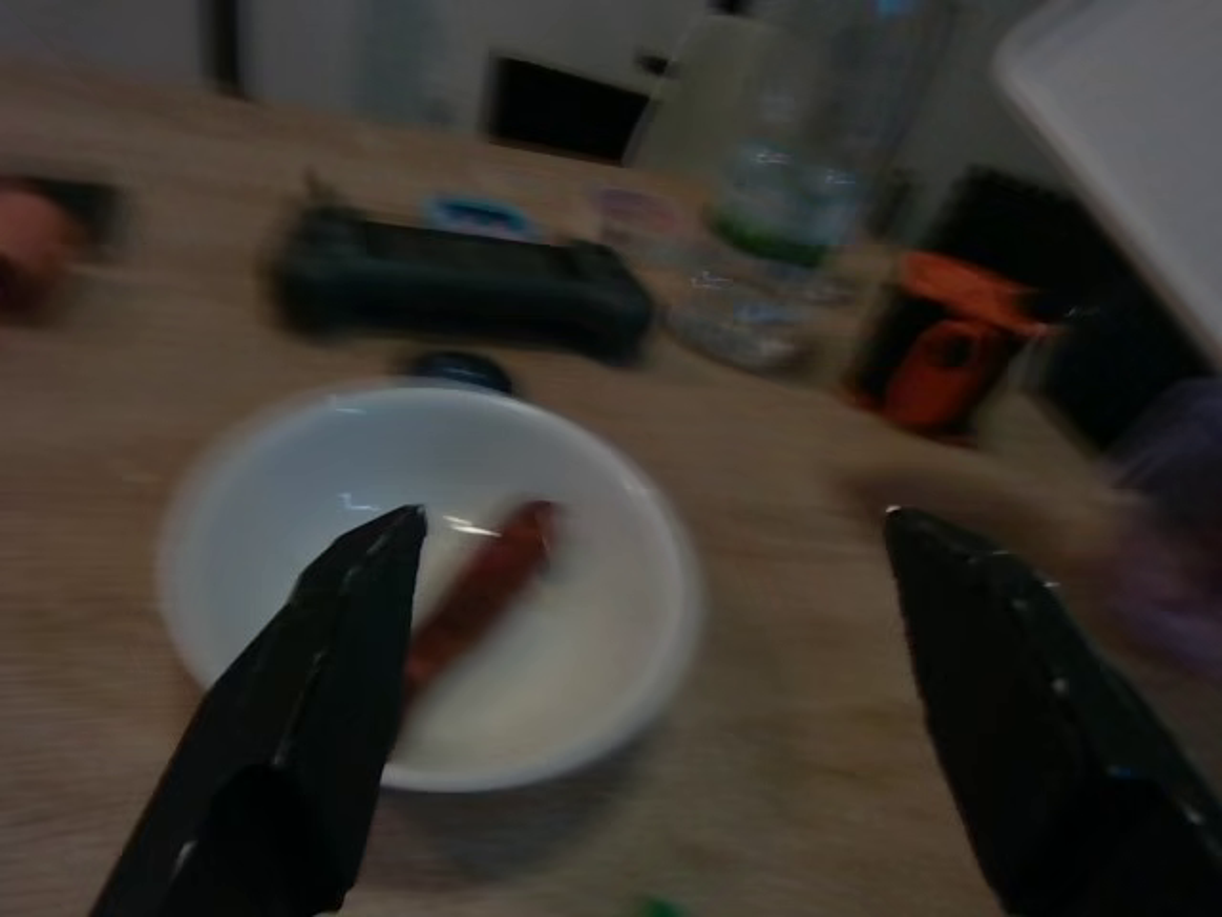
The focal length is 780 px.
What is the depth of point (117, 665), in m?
0.227
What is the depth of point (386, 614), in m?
0.091
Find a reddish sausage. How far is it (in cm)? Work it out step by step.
Location: (478, 595)
Opposite edges: (450, 583), (496, 624)
Size in the image = √((496 - 450)² + (624 - 583)²) = 62 px
Actual size ≈ 2.0 cm
Depth = focal length · actual size / size in the image = 780 · 2.0 / 62 = 25.2 cm
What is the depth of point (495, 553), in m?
0.266
